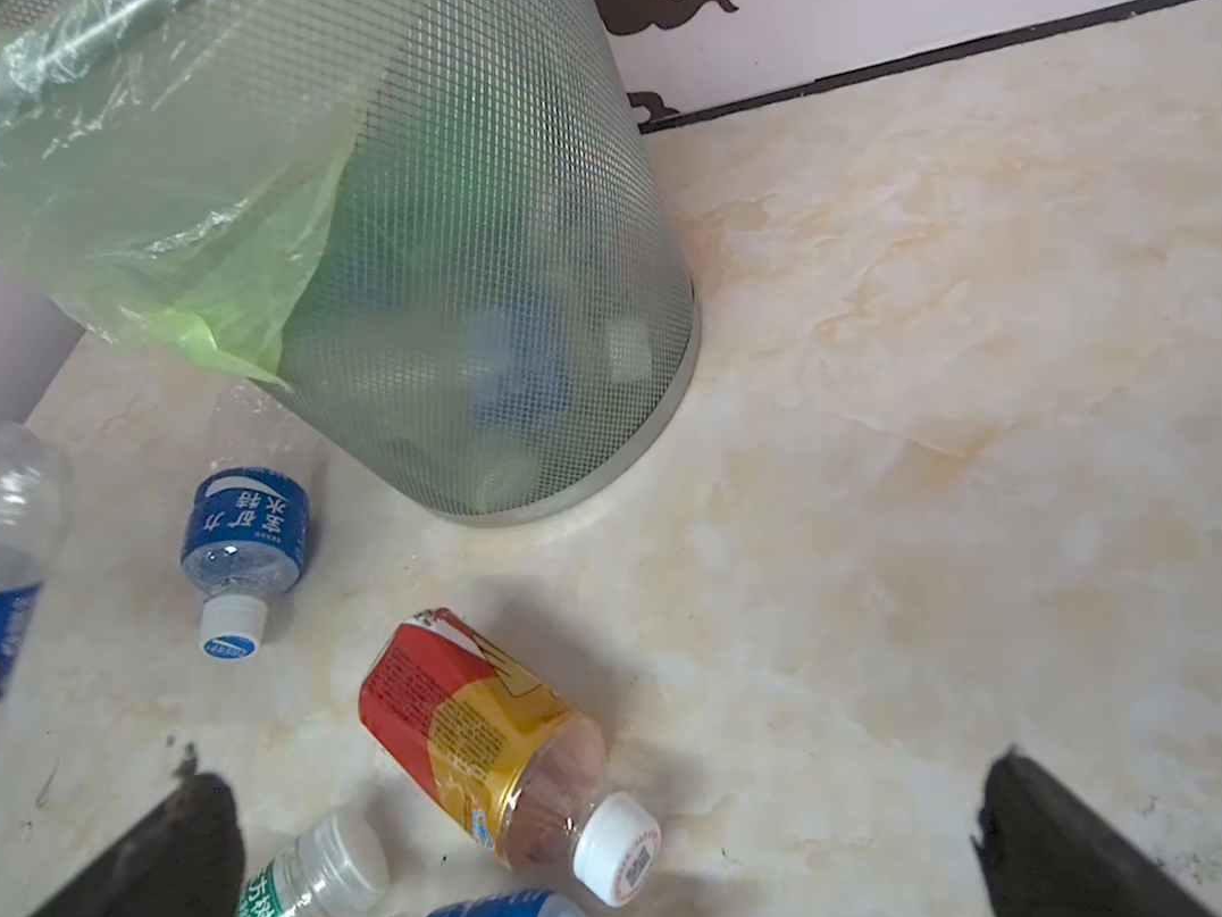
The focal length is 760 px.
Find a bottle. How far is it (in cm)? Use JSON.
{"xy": [492, 740], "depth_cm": 28.5}
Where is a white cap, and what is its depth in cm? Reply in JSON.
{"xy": [620, 840], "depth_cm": 26.2}
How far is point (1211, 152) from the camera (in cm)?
37.1
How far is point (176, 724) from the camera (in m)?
0.426
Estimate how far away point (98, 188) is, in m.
0.208
